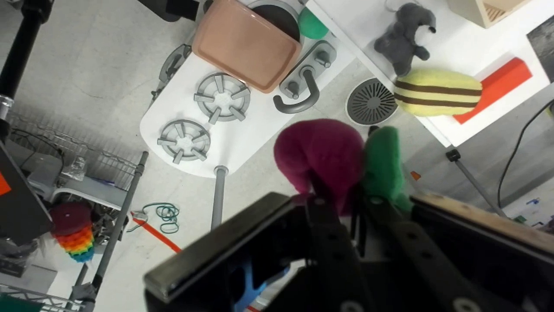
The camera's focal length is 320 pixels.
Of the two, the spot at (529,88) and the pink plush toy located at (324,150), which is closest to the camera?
pink plush toy located at (324,150)
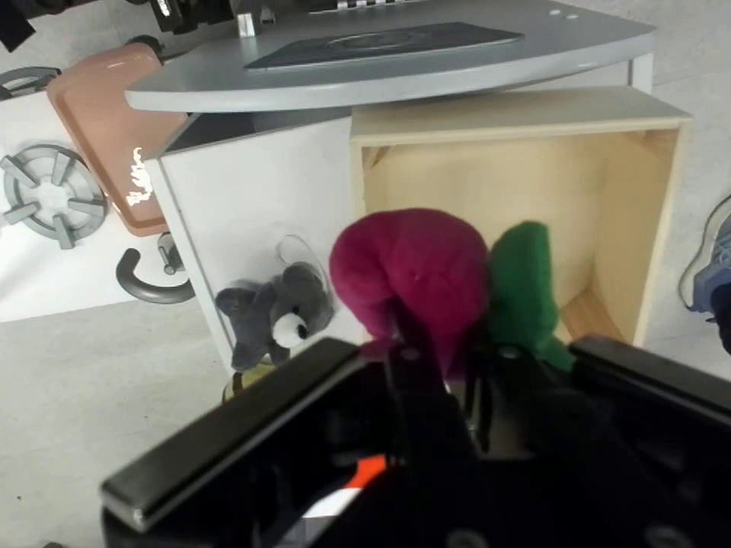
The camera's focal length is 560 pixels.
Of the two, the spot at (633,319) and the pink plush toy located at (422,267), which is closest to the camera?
pink plush toy located at (422,267)
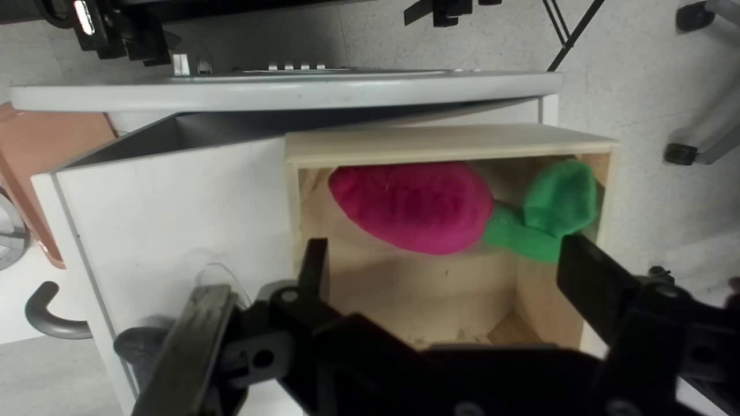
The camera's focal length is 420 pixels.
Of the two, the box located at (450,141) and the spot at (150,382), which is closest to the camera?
spot at (150,382)
